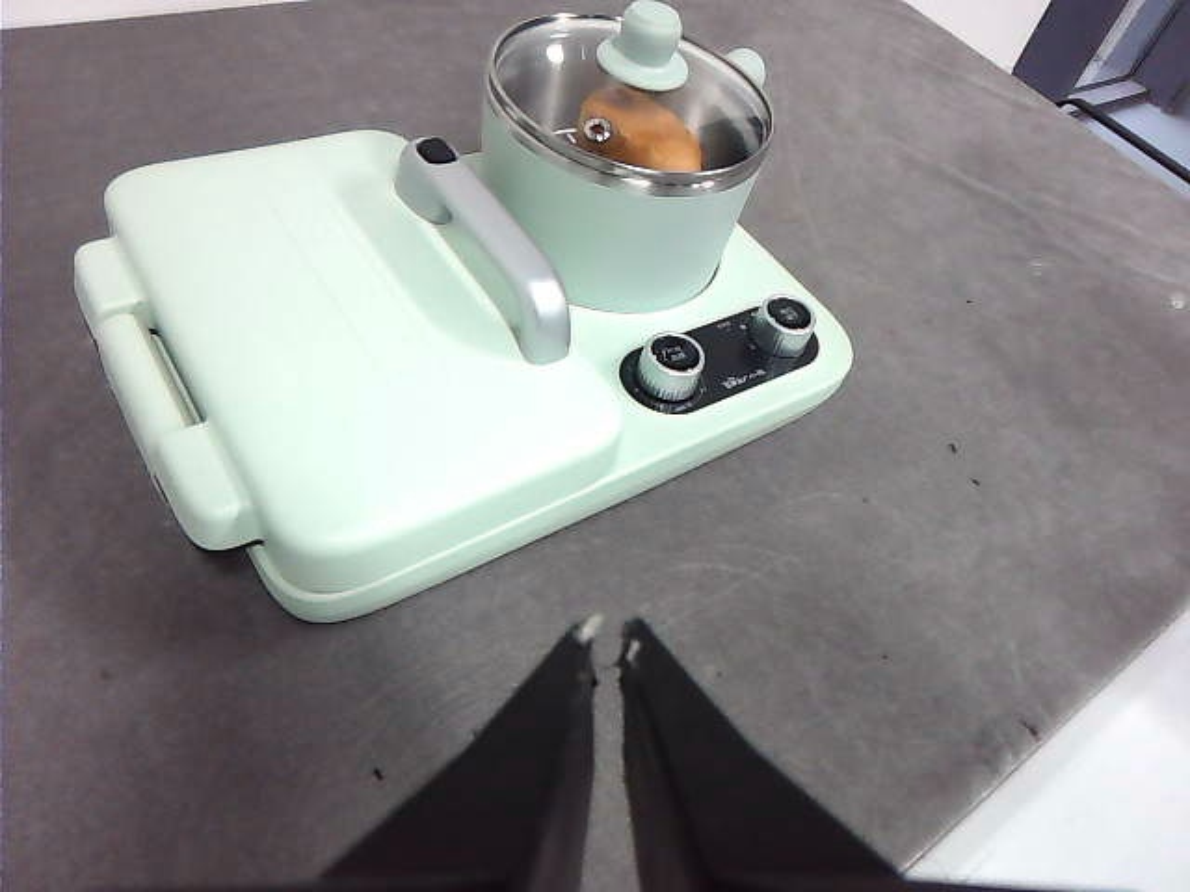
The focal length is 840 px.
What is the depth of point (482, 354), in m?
0.390
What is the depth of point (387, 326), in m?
0.389
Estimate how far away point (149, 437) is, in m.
0.350
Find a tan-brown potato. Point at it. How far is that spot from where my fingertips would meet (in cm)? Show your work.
Where the fingertips would meet: pixel (615, 649), depth ≈ 12.3 cm
Tan-brown potato: pixel (642, 127), depth ≈ 45.0 cm
Ahead = object depth - fingertip depth = 45.0 - 12.3 = 32.7 cm
Right of the fingertips ≈ 1.7 cm
Down from the fingertips ≈ -20.0 cm
Total distance = sqrt(ahead^2 + right^2 + down^2) = sqrt(32.7^2 + 1.7^2 + (-20.0)^2) = 38.4 cm
